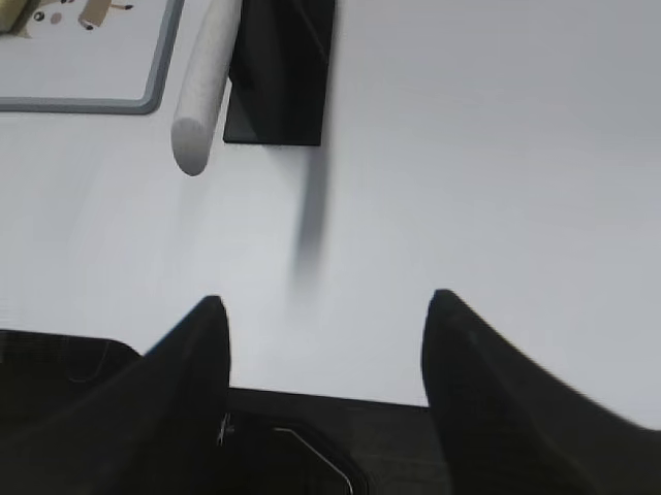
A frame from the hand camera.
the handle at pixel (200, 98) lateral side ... left
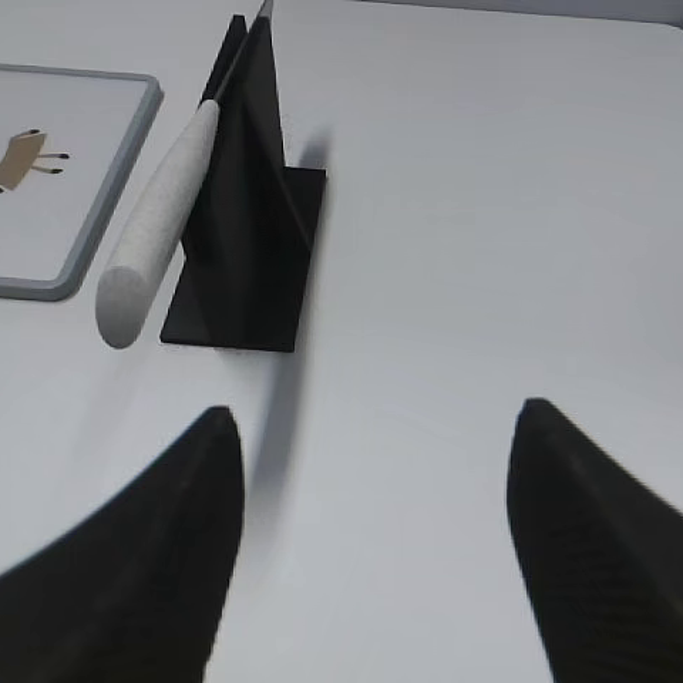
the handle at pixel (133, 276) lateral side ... left
